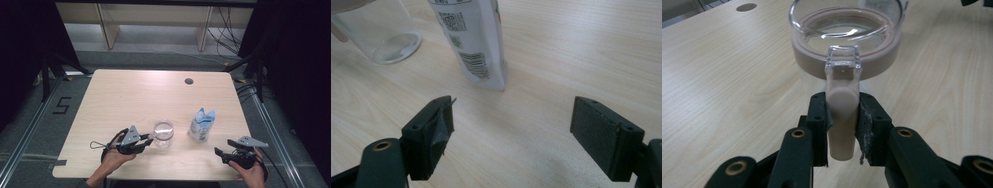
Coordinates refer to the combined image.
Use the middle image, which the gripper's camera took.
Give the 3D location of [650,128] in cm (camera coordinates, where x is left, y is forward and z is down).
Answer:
(-13.2, 14.3, 2.9)

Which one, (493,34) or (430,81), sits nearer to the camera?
(493,34)

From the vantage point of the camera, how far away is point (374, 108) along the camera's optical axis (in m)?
0.193

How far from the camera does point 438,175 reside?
0.144 metres

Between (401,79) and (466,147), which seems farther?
(401,79)

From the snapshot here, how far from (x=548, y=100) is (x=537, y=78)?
30 millimetres

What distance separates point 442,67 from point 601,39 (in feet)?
0.656

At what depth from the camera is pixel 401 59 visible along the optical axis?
225 mm

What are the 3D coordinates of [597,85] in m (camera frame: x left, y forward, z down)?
(-0.104, 0.172, -0.009)

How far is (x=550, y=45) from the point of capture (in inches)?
8.39

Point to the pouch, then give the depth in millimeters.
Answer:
[474,37], 137 millimeters

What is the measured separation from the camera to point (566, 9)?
250 millimetres

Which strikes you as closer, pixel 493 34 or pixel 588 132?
pixel 588 132

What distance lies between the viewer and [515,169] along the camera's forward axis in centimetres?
13.8

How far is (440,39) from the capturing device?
0.250 meters

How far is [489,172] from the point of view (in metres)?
0.140

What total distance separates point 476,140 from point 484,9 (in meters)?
0.110

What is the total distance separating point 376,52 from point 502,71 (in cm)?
15.8
